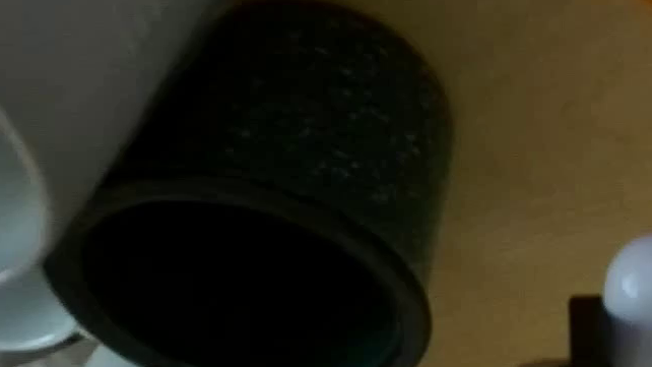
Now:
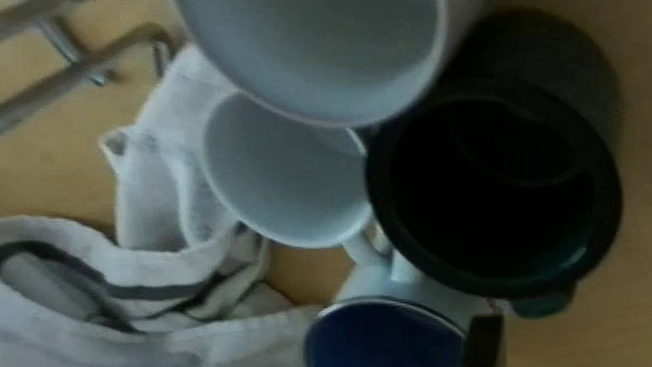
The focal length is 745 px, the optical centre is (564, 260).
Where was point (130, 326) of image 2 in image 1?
out of view
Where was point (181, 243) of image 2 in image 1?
out of view
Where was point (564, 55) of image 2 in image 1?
[331, 101]
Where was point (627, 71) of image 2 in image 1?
[443, 83]
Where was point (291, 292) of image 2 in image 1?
hidden
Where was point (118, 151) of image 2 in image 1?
out of view
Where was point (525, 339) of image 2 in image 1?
hidden
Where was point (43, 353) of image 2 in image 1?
out of view
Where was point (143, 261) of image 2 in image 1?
out of view
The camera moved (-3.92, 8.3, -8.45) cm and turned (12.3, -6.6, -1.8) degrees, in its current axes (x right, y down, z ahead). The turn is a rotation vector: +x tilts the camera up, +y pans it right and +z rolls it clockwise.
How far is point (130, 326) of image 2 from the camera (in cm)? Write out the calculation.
In image 1: out of view, so can't triangulate
Estimated depth ≈ 44.2 cm
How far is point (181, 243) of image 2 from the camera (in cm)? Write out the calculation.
In image 1: out of view, so can't triangulate
Estimated depth ≈ 42.1 cm
